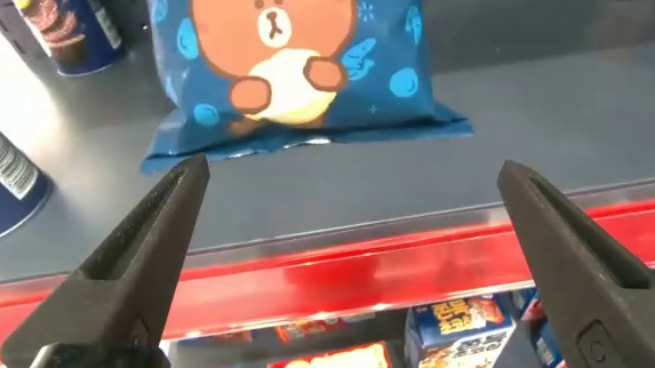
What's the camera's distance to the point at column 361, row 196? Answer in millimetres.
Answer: Estimated at 213 millimetres.
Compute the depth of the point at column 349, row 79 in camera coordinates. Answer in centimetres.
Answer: It's about 20.6 centimetres away.
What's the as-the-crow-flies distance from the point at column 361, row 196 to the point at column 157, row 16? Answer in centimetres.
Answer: Around 15.2 centimetres.
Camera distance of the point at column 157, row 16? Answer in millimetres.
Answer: Close to 207 millimetres.
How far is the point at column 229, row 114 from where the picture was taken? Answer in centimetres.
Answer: Roughly 21.5 centimetres from the viewpoint.
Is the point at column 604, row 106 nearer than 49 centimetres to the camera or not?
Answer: yes
